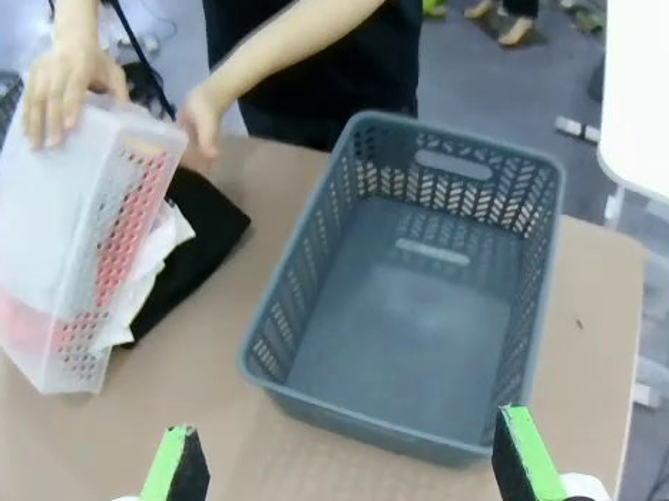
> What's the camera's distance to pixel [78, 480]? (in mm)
That's 466 millimetres.
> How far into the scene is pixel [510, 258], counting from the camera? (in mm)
Looks like 570 millimetres.
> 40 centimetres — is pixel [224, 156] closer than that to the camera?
no
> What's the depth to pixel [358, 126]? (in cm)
53.0 centimetres, roughly.
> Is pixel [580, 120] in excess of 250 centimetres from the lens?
no
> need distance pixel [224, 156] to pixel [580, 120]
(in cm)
About 173.0 centimetres, straight-line.
